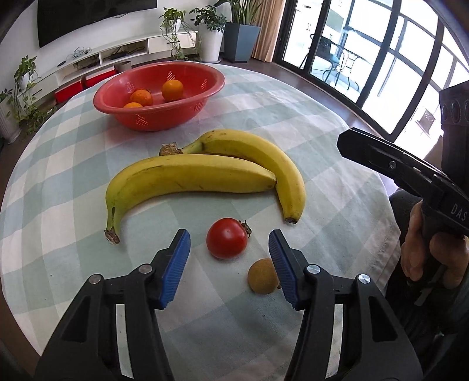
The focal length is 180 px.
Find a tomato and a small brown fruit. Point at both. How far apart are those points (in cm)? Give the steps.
Tomato: pixel (226, 238), depth: about 12.9 cm
Small brown fruit: pixel (263, 276), depth: about 11.9 cm
Gap in the image plane: about 3.8 cm
Depth gap = 12.9 - 11.9 = 1.0 cm
Distance = sqrt(gap in the image plane^2 + depth gap^2) = sqrt(3.8^2 + 1.0^2) = 3.9 cm
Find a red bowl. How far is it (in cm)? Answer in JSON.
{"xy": [158, 117], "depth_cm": 19.0}
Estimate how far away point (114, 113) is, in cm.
16.0
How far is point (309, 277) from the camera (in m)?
0.066
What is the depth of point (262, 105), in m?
0.298
